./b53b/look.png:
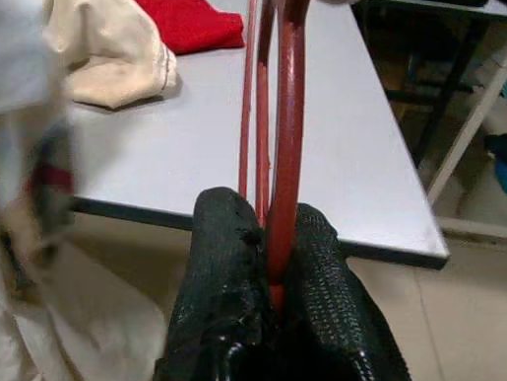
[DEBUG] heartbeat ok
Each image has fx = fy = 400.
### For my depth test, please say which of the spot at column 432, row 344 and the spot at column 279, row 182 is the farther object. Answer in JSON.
{"estimate": "spot at column 432, row 344"}

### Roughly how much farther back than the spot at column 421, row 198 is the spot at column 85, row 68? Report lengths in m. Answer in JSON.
{"estimate_m": 0.050}

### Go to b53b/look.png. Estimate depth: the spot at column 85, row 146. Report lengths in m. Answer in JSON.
{"estimate_m": 0.315}

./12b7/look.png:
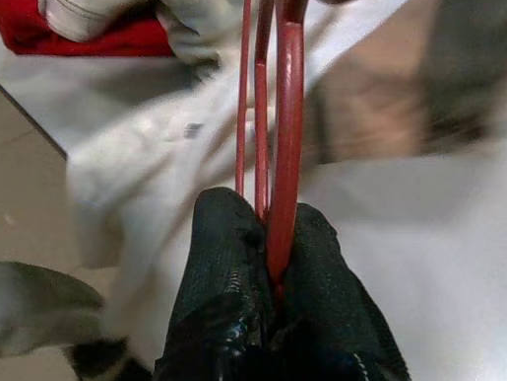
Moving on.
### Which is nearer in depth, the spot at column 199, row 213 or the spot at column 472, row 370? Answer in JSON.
{"estimate": "spot at column 199, row 213"}

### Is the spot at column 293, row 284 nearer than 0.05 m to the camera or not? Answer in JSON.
{"estimate": false}

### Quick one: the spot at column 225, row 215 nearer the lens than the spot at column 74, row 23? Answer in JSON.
{"estimate": true}

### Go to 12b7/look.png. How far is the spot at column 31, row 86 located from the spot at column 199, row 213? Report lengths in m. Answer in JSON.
{"estimate_m": 0.369}

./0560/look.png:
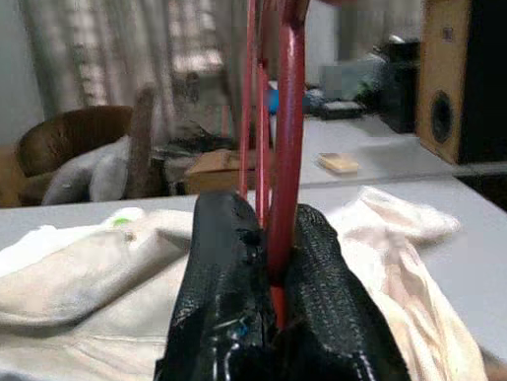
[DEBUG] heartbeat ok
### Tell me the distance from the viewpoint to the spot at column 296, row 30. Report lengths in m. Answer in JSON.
{"estimate_m": 0.066}

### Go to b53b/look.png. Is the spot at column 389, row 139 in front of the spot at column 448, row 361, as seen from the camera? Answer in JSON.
{"estimate": true}

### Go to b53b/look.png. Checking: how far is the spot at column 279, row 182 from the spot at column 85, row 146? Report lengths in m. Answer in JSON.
{"estimate_m": 0.286}

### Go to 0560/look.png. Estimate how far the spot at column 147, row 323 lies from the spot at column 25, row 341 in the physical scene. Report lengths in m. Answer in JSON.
{"estimate_m": 0.092}

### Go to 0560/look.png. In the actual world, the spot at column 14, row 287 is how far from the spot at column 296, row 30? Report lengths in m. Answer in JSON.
{"estimate_m": 0.369}

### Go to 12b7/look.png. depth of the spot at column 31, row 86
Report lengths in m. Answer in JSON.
{"estimate_m": 0.367}

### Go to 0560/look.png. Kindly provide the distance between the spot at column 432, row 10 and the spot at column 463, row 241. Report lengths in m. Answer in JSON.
{"estimate_m": 0.586}

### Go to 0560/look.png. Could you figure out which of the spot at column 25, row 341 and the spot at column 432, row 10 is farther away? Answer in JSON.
{"estimate": "spot at column 432, row 10"}

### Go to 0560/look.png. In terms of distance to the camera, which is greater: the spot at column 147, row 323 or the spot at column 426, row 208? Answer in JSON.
{"estimate": "spot at column 426, row 208"}

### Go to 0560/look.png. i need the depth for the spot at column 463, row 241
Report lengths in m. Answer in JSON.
{"estimate_m": 0.575}

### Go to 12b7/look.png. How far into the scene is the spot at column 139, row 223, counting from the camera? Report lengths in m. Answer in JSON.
{"estimate_m": 0.270}

